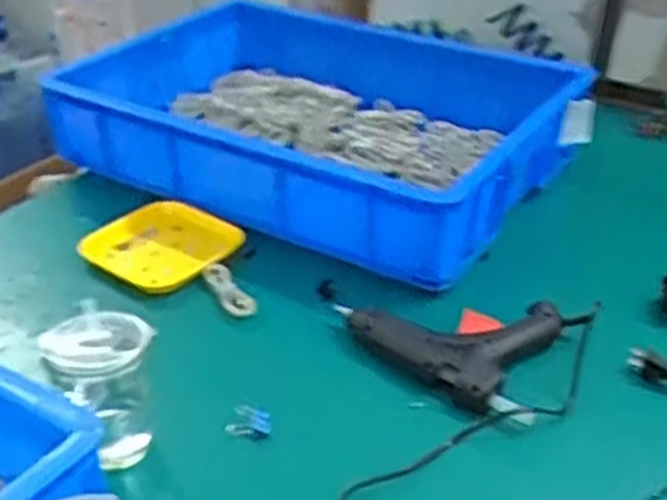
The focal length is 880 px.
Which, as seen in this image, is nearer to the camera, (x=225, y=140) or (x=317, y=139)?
(x=225, y=140)

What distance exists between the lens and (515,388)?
696 millimetres

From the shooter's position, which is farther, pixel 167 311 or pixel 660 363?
pixel 167 311

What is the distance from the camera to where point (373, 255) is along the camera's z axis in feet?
2.681

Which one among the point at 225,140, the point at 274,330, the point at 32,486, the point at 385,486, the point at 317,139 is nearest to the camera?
the point at 32,486

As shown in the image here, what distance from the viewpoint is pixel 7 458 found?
0.626 metres

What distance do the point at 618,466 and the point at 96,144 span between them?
0.681 metres

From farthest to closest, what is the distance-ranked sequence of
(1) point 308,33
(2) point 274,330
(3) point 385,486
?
(1) point 308,33 > (2) point 274,330 > (3) point 385,486

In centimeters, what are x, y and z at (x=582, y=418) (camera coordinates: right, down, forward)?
(19.7, 13.3, 69.4)

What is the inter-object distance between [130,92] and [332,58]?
0.253 meters

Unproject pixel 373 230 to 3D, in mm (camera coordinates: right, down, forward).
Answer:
(36, -18, 807)

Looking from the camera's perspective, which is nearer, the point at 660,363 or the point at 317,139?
the point at 660,363

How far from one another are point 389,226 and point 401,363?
13.6cm

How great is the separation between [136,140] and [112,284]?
0.207 m

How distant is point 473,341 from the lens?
721 mm

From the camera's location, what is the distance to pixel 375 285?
2.707 ft

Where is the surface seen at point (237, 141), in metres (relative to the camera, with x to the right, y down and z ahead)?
(-0.095, -0.107, 0.867)

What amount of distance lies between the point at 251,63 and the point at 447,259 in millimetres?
530

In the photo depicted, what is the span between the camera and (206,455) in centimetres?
69.6

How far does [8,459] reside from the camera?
626 millimetres

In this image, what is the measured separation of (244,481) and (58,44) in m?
1.489

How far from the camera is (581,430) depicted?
690 millimetres

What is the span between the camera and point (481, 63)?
2.858ft
